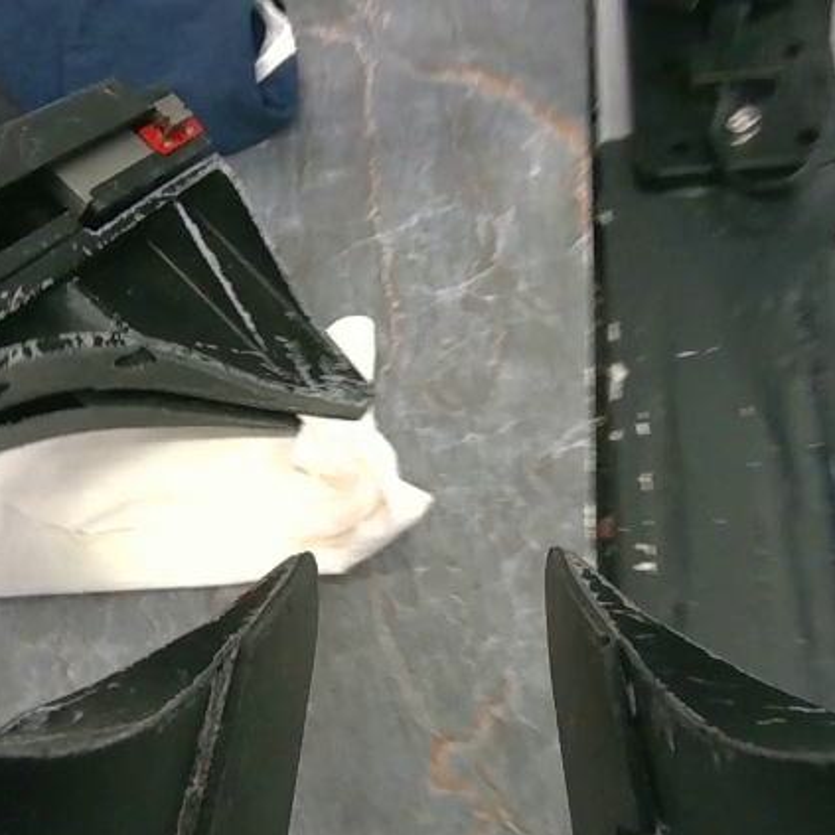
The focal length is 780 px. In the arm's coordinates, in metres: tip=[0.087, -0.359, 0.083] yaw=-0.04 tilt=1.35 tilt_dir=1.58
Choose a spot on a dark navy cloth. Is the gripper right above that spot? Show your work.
Dark navy cloth: at (46, 48)
Spot straight below the gripper: (489, 658)
Offset right in the image ≈ -0.171 m
Offset up in the image ≈ 0.248 m
Image right, in the arm's axes = (cos(yaw), sin(yaw)) = (cos(-0.04), sin(-0.04)) = (0.999, -0.040)
Image up, in the arm's axes = (-sin(yaw), cos(yaw)) = (0.040, 0.999)
Move = offset right × image right + offset up × image up = -0.171 × (0.999, -0.040) + 0.248 × (0.040, 0.999) = (-0.161, 0.255) m
Goal = tip + move = (0.087, -0.359) + (-0.161, 0.255) = (-0.074, -0.104) m
Length of the move = √((-0.161)² + 0.255²) = 0.302 m
Lined up (within 0.02 m)? 0.302 ≥ 0.02, so no
